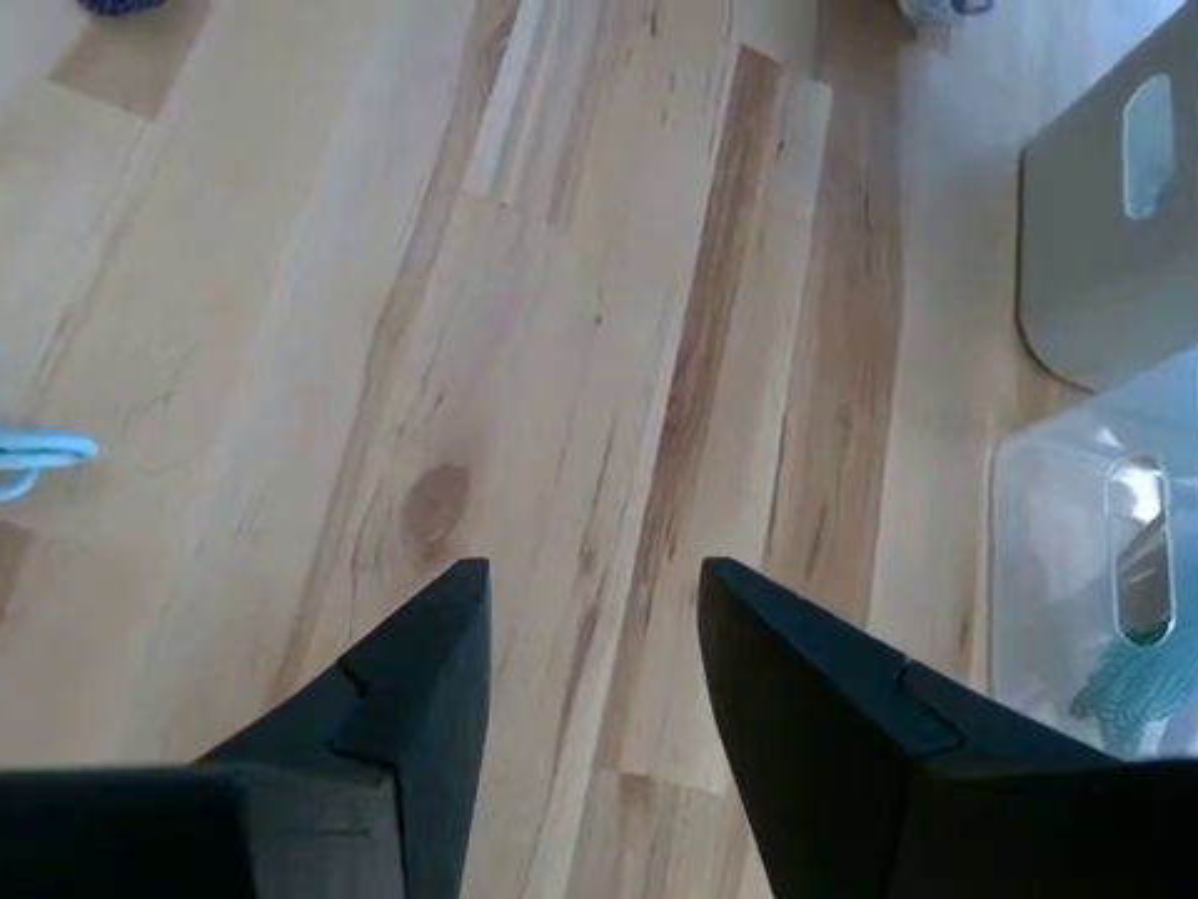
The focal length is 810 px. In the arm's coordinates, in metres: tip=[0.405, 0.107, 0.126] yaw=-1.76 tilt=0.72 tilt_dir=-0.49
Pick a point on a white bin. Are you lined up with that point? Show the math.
White bin: at (1166, 228)
Going straight down, the gripper lands at: (446, 661)
Offset right in the image ≈ 0.230 m
Offset up in the image ≈ 0.142 m
Image right, in the arm's axes = (cos(yaw), sin(yaw)) = (cos(-1.76), sin(-1.76)) = (-0.188, -0.982)
Image up, in the arm's axes = (-sin(yaw), cos(yaw)) = (0.982, -0.188)
Move = offset right · image right + offset up · image up = 0.230 · (-0.188, -0.982) + 0.142 · (0.982, -0.188) = (0.096, -0.253) m
New position = tip + move = (0.405, 0.107) + (0.096, -0.253) = (0.501, -0.146) m
Length of the move = √(0.096² + (-0.253)²) = 0.271 m
Lined up (within 0.02 m)? 0.271 ≥ 0.02, so no
